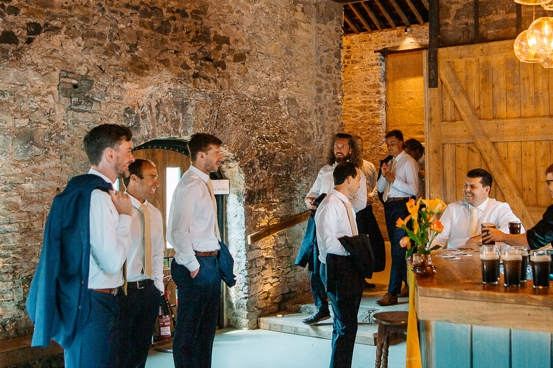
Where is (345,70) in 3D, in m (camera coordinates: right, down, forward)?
(1.49, -2.44, 13.28)

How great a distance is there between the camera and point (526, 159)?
6425 millimetres

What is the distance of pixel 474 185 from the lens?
4.58 metres

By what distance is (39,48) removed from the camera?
5.45 m

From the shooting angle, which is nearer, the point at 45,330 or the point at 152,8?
the point at 45,330

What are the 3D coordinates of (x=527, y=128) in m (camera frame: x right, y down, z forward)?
(2.67, -0.59, 6.41)

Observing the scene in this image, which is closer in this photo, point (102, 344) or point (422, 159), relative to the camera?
point (102, 344)

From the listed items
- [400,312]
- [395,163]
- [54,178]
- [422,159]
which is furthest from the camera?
[422,159]

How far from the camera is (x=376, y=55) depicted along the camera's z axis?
12.8 m

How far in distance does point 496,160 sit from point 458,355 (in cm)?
442

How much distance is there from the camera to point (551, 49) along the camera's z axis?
4.34 meters

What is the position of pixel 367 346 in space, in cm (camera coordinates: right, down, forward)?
(90, 159, 611)

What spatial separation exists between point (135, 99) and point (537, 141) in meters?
4.11

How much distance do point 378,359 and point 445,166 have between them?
3.50 meters

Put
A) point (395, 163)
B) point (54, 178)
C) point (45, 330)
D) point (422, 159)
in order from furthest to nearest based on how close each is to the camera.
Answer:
1. point (422, 159)
2. point (395, 163)
3. point (54, 178)
4. point (45, 330)

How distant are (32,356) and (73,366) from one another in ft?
6.95

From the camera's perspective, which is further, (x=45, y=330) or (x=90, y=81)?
(x=90, y=81)

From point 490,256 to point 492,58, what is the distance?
4.59 m

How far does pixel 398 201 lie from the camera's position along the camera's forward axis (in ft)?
22.4

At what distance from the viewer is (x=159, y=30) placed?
6.44 metres

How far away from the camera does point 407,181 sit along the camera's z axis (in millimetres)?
6785

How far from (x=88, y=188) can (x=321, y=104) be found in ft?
18.1

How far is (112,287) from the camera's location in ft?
10.9
